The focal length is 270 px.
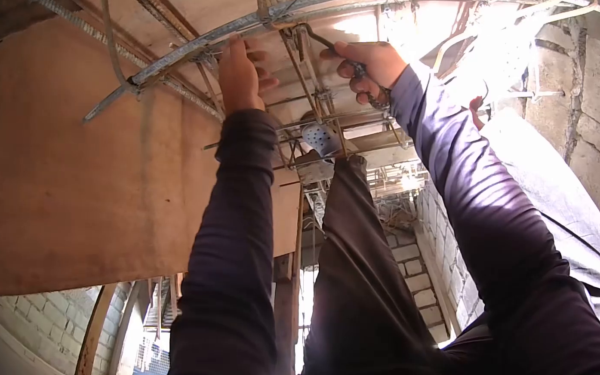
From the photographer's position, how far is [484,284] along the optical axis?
214 mm

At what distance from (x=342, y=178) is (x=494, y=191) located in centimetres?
60.7

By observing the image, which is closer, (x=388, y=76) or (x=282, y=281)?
(x=388, y=76)

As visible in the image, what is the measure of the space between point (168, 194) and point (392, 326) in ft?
1.532

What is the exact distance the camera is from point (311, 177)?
41.82 inches

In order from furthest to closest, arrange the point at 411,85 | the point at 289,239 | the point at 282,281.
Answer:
the point at 289,239 > the point at 282,281 > the point at 411,85

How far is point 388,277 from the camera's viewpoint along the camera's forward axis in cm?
48.6

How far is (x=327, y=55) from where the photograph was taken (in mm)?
342

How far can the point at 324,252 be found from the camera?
0.594 meters

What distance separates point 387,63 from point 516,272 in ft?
0.872

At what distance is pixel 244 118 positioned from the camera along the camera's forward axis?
324 millimetres

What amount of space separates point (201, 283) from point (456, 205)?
0.282 m

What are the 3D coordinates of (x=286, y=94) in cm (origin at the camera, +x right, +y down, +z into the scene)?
(-4.4, -25.9, 70.9)

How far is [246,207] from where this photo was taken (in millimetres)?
290

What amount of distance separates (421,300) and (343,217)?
2.162 metres

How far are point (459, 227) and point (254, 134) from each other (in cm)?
26.6

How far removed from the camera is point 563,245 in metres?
0.188

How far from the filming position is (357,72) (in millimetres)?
316

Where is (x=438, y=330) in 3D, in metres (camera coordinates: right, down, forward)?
(1.152, 1.246, 1.795)

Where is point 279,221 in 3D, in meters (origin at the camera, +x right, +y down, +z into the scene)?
(-0.095, 0.153, 1.200)

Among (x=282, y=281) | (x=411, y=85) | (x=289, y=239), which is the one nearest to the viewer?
(x=411, y=85)
